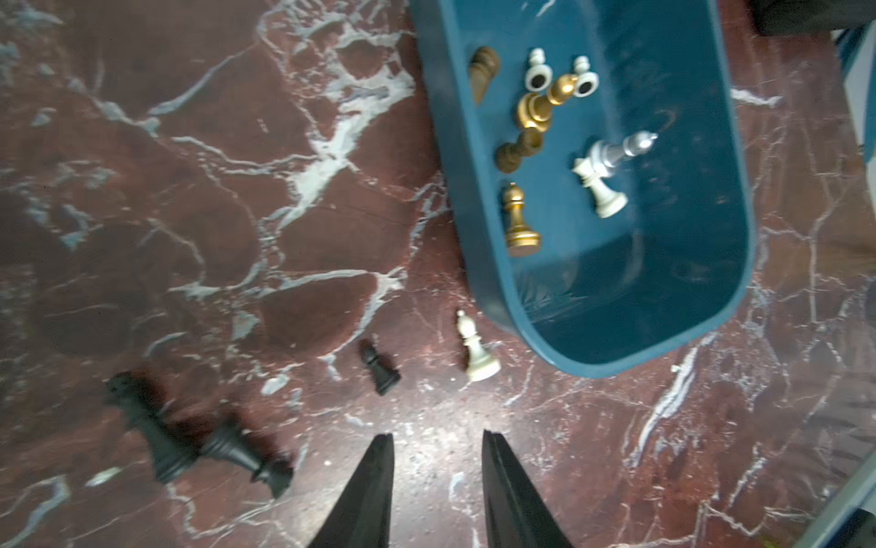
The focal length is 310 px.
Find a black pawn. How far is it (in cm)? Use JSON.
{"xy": [226, 446], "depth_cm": 13.5}
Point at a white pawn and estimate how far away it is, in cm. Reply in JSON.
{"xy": [485, 366], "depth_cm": 17.3}
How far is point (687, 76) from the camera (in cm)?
19.1
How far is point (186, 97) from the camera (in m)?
0.148
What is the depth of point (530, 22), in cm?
20.7
